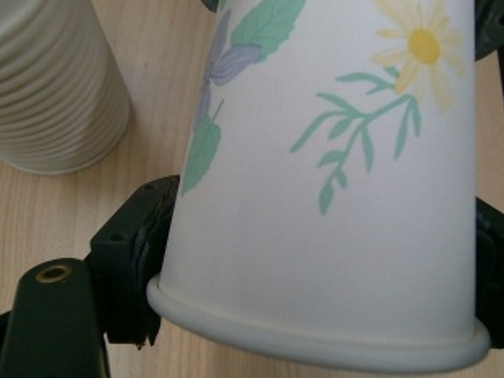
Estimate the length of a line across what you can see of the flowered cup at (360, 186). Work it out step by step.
Actual span ≈ 5.8 cm
Endpoints: (180, 186), (474, 186)
Span in the image = 474 - 180 = 294 px
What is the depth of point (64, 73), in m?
0.117
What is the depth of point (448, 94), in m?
0.064
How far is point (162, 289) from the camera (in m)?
0.071
